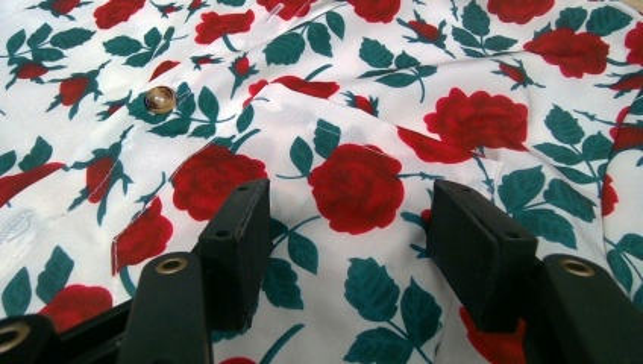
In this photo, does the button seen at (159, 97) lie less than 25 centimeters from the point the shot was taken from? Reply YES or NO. YES.
